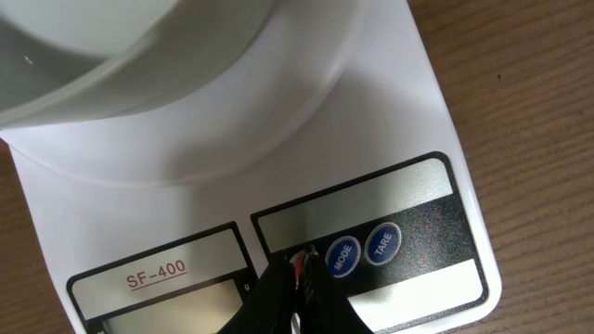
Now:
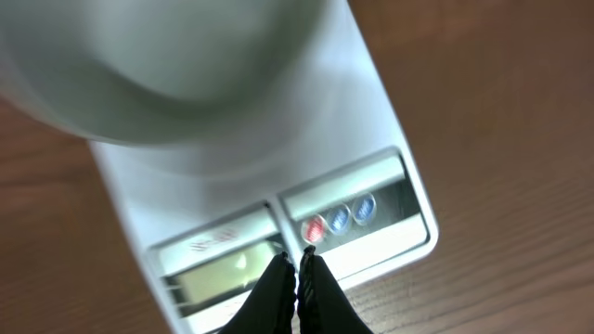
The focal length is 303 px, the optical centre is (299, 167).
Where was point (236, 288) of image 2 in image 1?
out of view
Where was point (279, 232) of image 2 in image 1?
[251, 269]
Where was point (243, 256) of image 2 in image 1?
[199, 301]
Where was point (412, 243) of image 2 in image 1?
[459, 302]
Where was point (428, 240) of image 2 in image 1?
[484, 299]
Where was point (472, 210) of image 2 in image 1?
[557, 252]
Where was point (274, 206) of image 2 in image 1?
[244, 230]
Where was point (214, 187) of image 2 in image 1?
[158, 199]
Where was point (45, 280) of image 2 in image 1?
out of view
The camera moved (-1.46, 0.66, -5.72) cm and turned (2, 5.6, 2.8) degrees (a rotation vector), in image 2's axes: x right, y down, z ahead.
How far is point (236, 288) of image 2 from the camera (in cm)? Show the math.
Match in image 1: out of view, so can't triangulate
Estimated depth ~ 16.0 cm
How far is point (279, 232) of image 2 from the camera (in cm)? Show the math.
Match in image 1: (251, 269)
Lens distortion: small
Corrected for the turn = (251, 269) rotated by (-2, -5.6, -2.8) degrees = (225, 286)
Shift in x = 225 - 279 = -54 px
Pixels from centre = 225 - 299 = -74 px
Depth = (focal length * move right - pixels from centre * move ahead) / shift = (303 * (-1.46) - (-74) * (-5.72)) / (-54) = (-442.38 - 423.28) / (-54) = -865.66 / (-54) = 16.0 cm
